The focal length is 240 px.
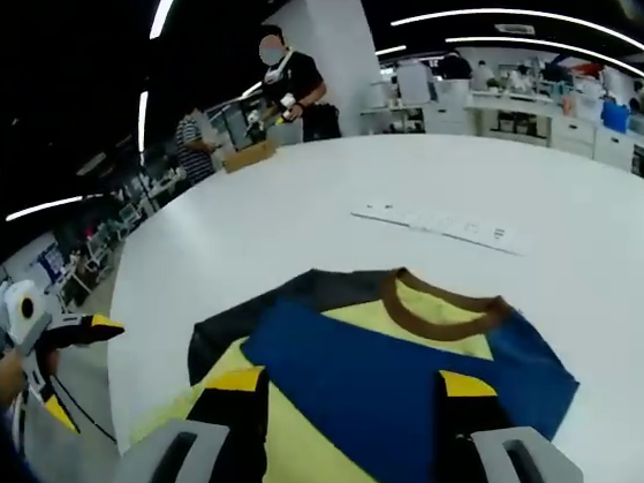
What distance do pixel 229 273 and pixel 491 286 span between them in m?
0.40

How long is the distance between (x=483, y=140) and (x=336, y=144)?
2.032 feet

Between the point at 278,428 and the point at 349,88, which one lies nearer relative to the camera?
the point at 278,428

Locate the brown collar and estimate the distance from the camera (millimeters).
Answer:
(438, 300), 229 millimeters

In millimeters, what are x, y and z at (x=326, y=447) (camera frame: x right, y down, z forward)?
(-1, 151, 133)

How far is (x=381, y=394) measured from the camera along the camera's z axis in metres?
0.16

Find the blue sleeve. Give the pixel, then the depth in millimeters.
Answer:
(535, 376), 119 millimeters

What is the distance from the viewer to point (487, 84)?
3281 mm

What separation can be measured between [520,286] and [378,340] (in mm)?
173

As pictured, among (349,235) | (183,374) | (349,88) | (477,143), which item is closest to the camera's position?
(183,374)

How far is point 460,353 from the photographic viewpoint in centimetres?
17.1

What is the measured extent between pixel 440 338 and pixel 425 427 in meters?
0.09

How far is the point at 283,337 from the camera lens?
0.778 ft

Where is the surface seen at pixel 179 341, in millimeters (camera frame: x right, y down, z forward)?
(-221, 146, 304)

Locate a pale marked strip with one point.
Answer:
(438, 226)

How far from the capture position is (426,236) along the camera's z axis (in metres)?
0.33

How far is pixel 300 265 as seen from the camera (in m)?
0.36

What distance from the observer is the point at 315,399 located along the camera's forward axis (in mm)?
171

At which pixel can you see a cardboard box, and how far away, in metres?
(250, 152), 1.259 metres

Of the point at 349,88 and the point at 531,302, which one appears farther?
the point at 349,88

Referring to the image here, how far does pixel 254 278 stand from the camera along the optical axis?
37.6cm
